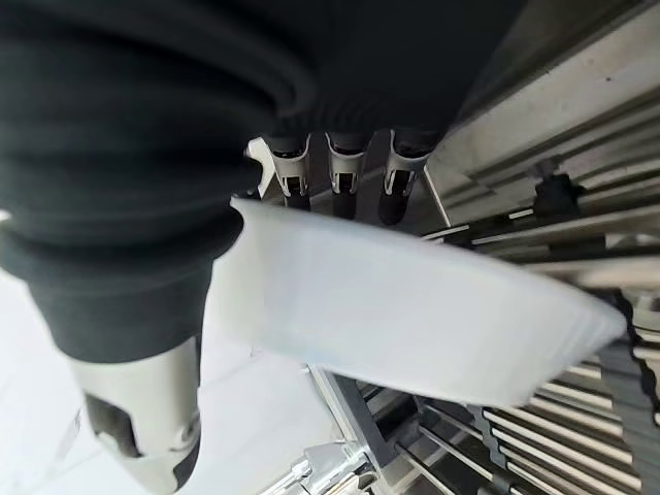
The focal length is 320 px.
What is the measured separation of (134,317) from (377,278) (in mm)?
73

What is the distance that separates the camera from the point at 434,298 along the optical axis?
0.353 feet

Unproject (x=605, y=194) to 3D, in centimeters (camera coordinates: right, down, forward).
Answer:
(11.7, -2.8, 13.0)

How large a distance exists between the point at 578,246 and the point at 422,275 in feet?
0.28

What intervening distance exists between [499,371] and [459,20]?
0.11 metres

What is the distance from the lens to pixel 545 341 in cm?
10.9

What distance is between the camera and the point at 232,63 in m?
0.05

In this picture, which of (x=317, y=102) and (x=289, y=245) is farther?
(x=289, y=245)

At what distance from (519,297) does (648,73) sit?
0.08m

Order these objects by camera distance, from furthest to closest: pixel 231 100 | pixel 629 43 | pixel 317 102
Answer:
pixel 629 43 → pixel 317 102 → pixel 231 100

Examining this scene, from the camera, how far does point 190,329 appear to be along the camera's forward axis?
69 millimetres

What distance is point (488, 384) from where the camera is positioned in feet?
0.38

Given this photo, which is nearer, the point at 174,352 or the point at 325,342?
the point at 174,352

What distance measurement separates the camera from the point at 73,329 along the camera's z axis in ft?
0.21

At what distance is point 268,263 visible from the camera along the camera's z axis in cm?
12.2

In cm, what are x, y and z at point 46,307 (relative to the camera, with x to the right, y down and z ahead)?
(-5.1, 0.8, 6.3)

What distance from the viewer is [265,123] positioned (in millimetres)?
65
